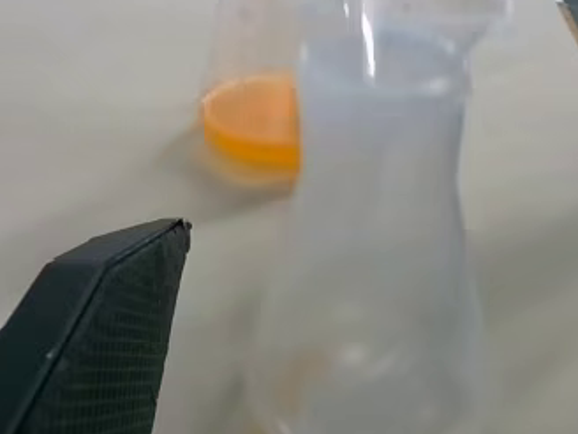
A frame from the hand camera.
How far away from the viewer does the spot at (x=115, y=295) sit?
Approximately 0.076 metres

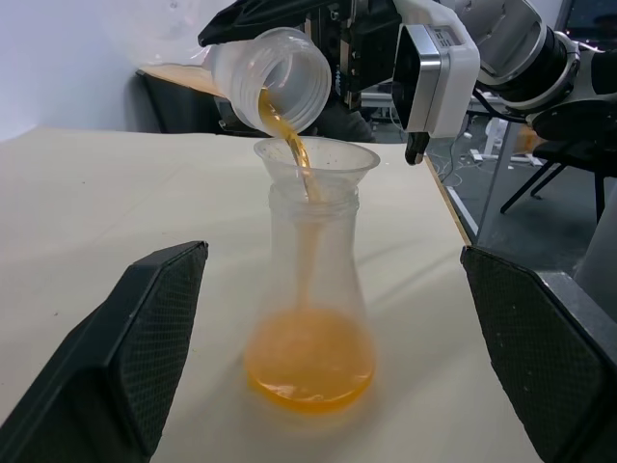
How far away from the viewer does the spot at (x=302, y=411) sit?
Approximately 0.214 metres

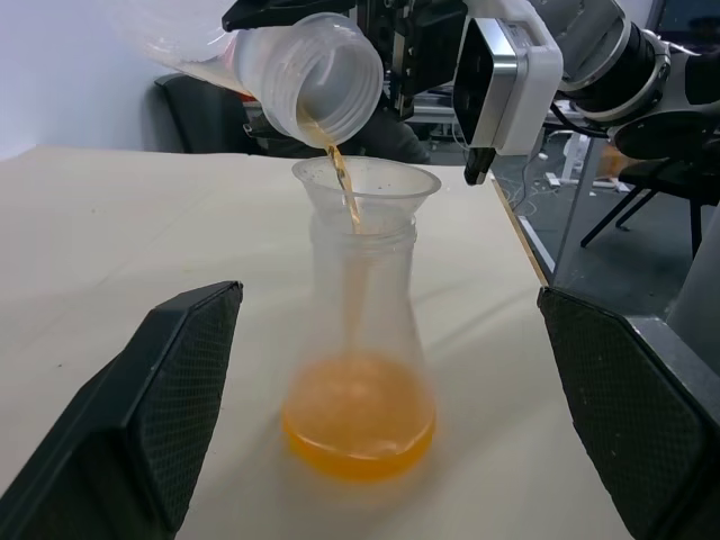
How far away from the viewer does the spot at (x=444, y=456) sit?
Approximately 0.228 metres

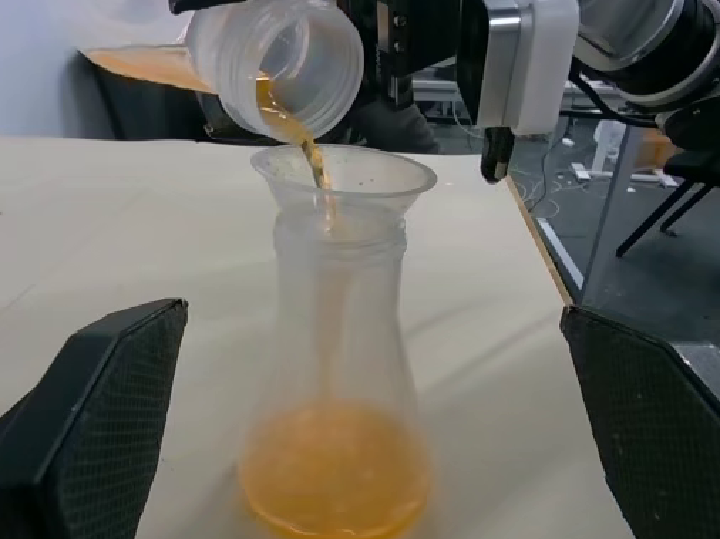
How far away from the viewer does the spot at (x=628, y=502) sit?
Approximately 0.079 metres

